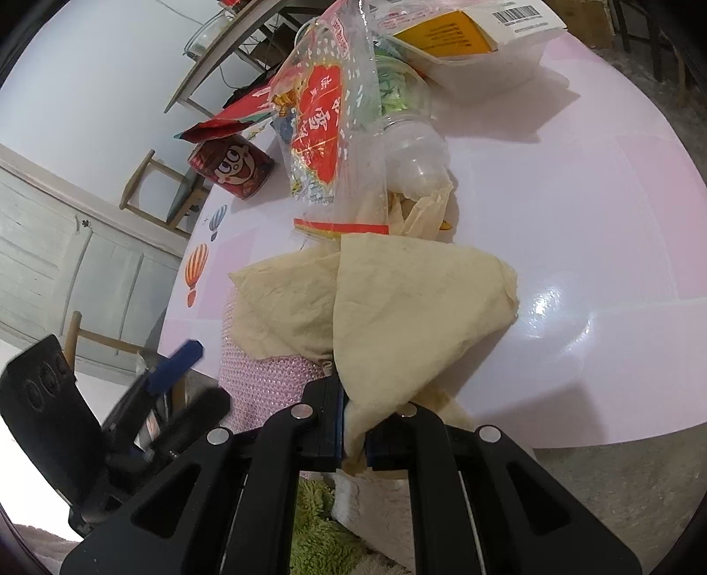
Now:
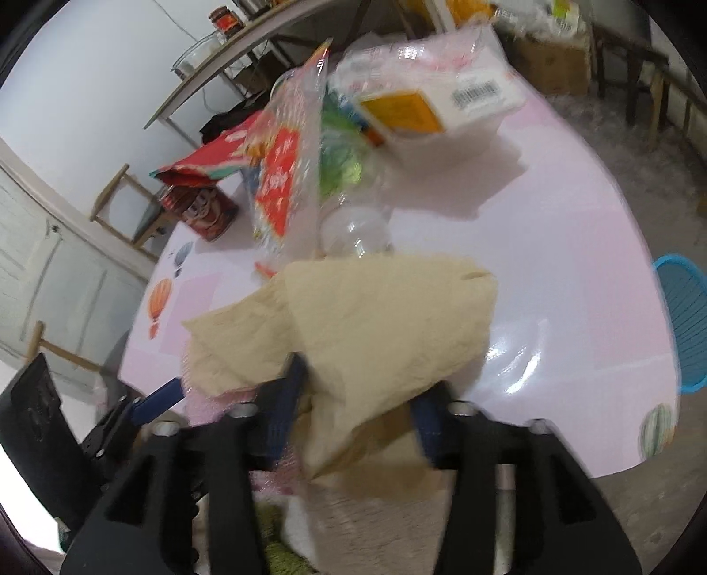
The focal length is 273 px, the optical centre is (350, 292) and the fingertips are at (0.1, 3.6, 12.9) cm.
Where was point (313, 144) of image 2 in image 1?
[365, 69]
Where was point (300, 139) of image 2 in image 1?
[343, 71]
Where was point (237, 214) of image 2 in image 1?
[272, 169]
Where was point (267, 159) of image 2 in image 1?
[299, 104]
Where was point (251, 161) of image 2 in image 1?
[280, 111]
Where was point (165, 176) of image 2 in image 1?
[191, 135]
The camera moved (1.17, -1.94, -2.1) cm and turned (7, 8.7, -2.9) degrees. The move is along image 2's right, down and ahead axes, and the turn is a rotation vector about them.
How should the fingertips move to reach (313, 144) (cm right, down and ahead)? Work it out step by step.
Match in image 1: (365, 69)
Lens distortion: too large to triangulate
Depth by eye ≈ 12.4 cm
Right of the camera ≈ -1.9 cm
Down from the camera ≈ -7.6 cm
Offset = (right, down, depth) - fingertips = (-1.9, -7.6, 12.4) - (0.1, 3.6, 12.9) = (-2.0, -11.2, -0.5) cm
Would the fingertips close on that exact spot? no
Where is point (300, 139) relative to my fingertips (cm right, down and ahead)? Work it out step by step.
Match in image 1: (343, 71)
Lens distortion: too large to triangulate
Depth by eye ≈ 13.2 cm
Right of the camera ≈ -2.8 cm
Down from the camera ≈ -8.5 cm
Offset = (right, down, depth) - fingertips = (-2.8, -8.5, 13.2) - (0.1, 3.6, 12.9) = (-2.9, -12.1, 0.3) cm
Would the fingertips close on that exact spot? no
